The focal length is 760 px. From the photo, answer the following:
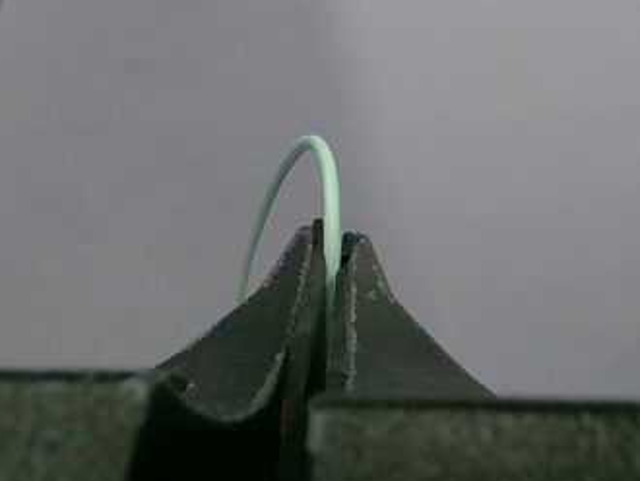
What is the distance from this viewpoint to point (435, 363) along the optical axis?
0.085 meters

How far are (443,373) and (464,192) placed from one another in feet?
2.575

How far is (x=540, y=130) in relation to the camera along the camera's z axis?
0.824 metres

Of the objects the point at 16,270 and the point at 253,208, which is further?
the point at 16,270

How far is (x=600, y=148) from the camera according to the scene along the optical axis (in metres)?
0.818

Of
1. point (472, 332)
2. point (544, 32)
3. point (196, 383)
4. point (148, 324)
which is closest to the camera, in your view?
point (196, 383)

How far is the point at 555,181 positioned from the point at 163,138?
45.4 centimetres

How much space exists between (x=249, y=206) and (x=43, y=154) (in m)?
0.262

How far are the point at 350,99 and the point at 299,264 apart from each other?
746 mm

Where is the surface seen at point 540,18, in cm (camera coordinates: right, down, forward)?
(24.3, -24.4, 80.2)

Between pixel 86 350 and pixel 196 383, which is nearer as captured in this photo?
pixel 196 383

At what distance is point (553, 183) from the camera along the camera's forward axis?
0.833m

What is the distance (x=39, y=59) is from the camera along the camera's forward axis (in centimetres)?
90.4

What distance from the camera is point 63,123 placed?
91.7 cm

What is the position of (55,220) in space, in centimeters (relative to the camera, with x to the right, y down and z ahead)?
(-32.1, -2.7, 94.7)

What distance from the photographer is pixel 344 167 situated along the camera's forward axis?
0.866 metres

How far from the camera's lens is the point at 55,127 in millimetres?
920

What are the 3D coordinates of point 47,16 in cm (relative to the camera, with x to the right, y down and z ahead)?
(-32.1, -26.5, 89.0)

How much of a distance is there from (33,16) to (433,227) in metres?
0.531

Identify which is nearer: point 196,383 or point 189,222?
point 196,383

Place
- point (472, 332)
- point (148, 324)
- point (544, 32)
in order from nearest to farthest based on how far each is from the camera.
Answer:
point (544, 32) < point (472, 332) < point (148, 324)

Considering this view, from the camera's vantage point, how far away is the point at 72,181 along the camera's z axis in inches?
36.66

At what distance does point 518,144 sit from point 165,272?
44.2cm
